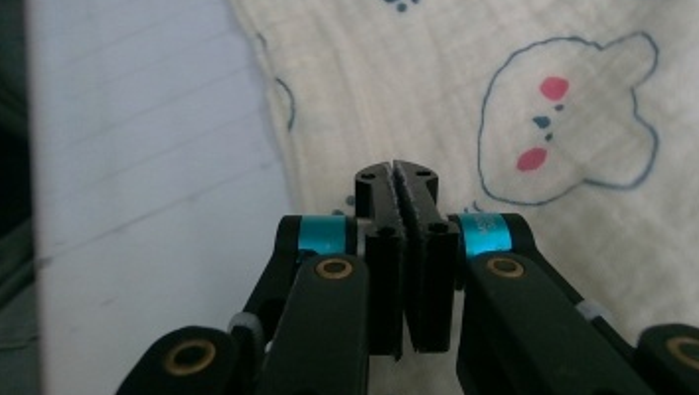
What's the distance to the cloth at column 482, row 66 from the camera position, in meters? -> The camera is 0.133 meters from the cloth at column 482, row 66.
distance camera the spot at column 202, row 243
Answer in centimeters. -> Close to 12.5 centimeters.
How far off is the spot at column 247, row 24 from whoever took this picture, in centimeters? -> About 15.9 centimeters.
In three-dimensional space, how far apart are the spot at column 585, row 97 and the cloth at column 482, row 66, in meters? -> It's about 0.031 meters.
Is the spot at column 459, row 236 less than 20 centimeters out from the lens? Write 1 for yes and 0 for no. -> 1
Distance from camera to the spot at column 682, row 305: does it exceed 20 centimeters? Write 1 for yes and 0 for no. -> 0
